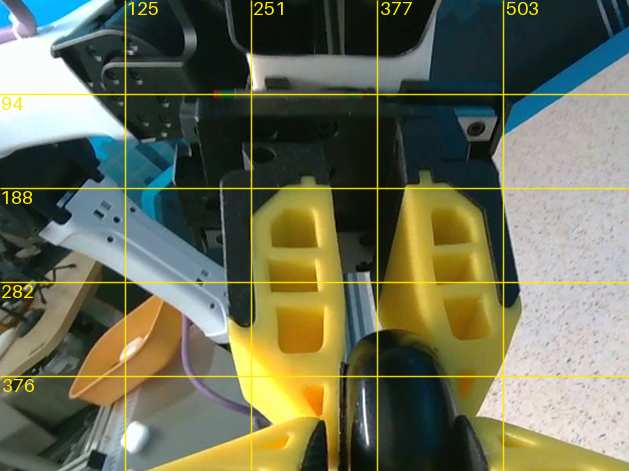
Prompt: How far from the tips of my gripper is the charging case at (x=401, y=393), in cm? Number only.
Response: 1.5

